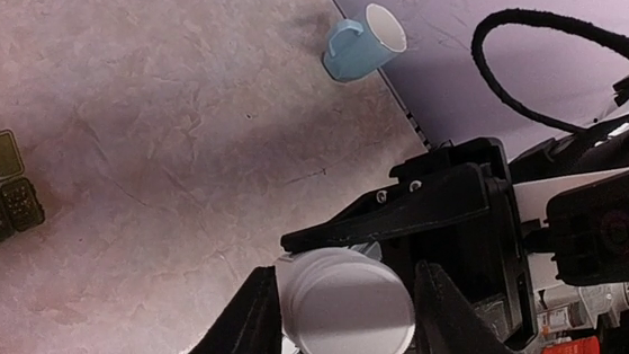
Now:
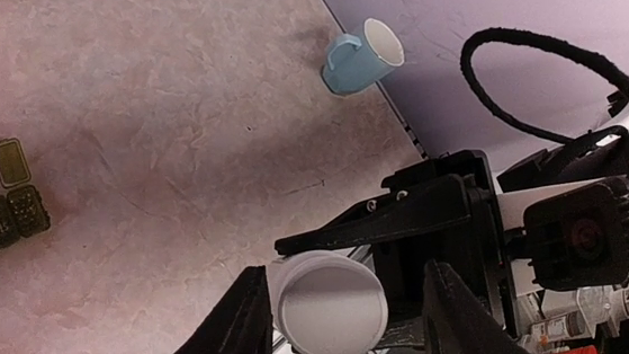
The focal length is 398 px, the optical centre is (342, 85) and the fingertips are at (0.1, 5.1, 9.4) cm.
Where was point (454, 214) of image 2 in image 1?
[472, 206]
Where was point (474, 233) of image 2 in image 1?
[492, 226]
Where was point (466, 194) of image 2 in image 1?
[484, 184]
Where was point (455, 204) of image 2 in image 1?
[473, 195]
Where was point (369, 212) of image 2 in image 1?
[380, 204]
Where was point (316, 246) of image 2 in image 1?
[328, 242]
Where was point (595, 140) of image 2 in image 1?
[611, 128]
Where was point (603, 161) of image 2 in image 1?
[618, 151]
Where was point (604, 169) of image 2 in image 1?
[620, 159]
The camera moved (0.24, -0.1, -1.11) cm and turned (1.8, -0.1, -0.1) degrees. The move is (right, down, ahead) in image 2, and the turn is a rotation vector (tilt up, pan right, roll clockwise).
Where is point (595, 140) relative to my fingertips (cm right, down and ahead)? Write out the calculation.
Match in image 1: (611, 128)
Lens distortion: too large to triangulate
Depth by eye ~ 19.0 cm
Right of the camera ~ 14.2 cm
Down from the camera ~ 3.1 cm
From the fingertips = (right, down, depth) - fingertips = (14.2, 3.1, 19.0) - (0.1, 5.1, 9.4) = (14.1, -2.0, 9.6) cm
Between the fingers? no
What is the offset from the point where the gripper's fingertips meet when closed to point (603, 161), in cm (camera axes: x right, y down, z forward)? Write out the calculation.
Match in image 1: (618, 151)
Lens distortion: too large to triangulate
Depth by eye ~ 18.1 cm
Right of the camera ~ 14.2 cm
Down from the camera ~ 4.1 cm
From the fingertips = (right, down, depth) - fingertips = (14.2, 4.1, 18.1) - (0.1, 5.1, 9.4) = (14.1, -1.0, 8.7) cm
Between the fingers? no
